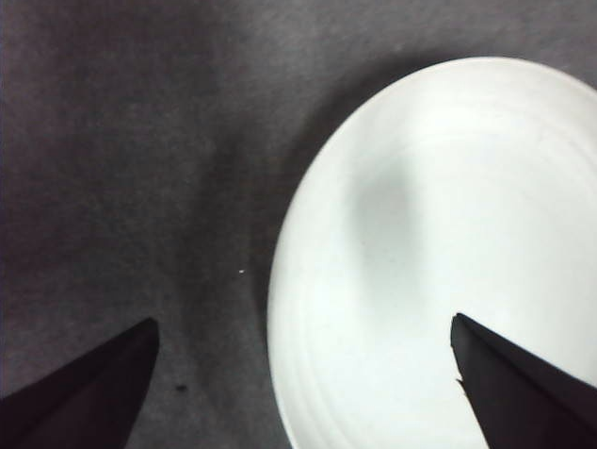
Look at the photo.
Which sits closer to the camera, pixel (551, 39) or pixel (157, 390), in this frame?
Options: pixel (551, 39) | pixel (157, 390)
pixel (157, 390)
I'd like to know the distance between the white plate near (441, 243) and pixel (490, 25).
Options: 196 mm | 349 mm | 111 mm | 62 mm
111 mm
how far away is the white plate near (441, 243) from the camera in this shot
Options: 286 mm | 190 mm
190 mm
